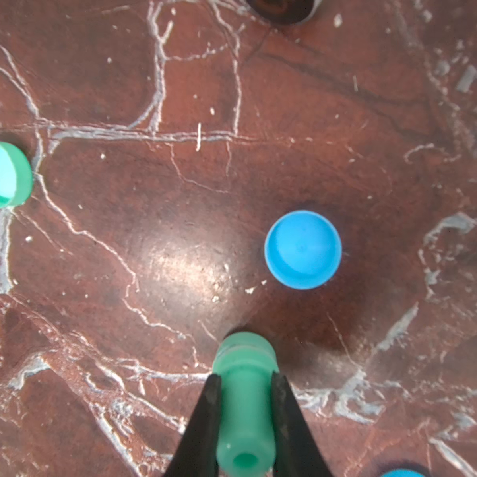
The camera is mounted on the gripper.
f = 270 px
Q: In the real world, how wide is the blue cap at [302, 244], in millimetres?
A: I'd put it at 27 mm.
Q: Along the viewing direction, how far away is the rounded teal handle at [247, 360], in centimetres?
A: The rounded teal handle at [247, 360] sits about 9.3 cm away.
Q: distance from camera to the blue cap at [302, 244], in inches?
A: About 4.0 in.
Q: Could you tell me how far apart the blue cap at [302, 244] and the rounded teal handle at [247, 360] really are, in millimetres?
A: My estimate is 44 mm.
